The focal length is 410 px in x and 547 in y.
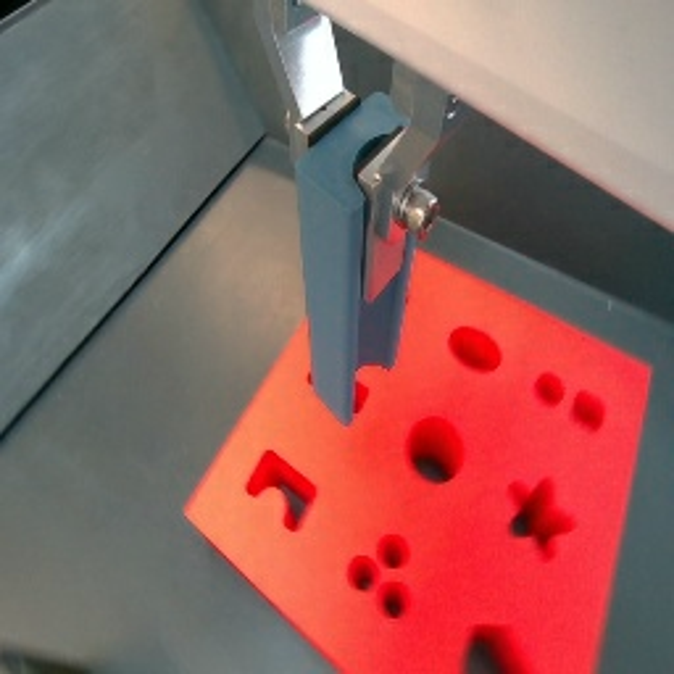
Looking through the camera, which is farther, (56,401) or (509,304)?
(56,401)

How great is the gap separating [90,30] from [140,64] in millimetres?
49

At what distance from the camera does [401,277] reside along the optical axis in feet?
0.527

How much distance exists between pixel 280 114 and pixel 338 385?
1.255 feet

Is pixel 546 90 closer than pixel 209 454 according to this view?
Yes

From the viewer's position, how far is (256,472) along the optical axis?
0.902 ft

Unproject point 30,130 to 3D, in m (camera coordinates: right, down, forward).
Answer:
(-0.281, -0.146, 0.383)

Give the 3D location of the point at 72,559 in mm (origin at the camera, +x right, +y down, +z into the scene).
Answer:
(-193, 125, 305)

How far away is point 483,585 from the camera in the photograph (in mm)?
229

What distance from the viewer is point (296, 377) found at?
0.985 ft

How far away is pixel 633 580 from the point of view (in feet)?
0.880

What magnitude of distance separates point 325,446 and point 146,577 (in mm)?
152

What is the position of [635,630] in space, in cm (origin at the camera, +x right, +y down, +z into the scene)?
(19.2, 13.9, 25.6)

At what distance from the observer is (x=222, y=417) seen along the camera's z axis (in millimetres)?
348

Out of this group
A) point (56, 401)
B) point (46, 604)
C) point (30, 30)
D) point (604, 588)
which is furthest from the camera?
point (30, 30)

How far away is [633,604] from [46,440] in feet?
1.487

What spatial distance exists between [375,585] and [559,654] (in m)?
0.098

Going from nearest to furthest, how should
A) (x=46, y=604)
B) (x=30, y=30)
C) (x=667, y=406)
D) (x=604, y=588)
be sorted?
(x=604, y=588) < (x=46, y=604) < (x=667, y=406) < (x=30, y=30)

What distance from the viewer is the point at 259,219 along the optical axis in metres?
0.451

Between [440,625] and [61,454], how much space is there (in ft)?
1.033

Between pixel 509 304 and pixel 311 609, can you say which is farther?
pixel 509 304

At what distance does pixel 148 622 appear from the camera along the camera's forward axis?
282 mm

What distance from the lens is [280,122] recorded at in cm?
49.5
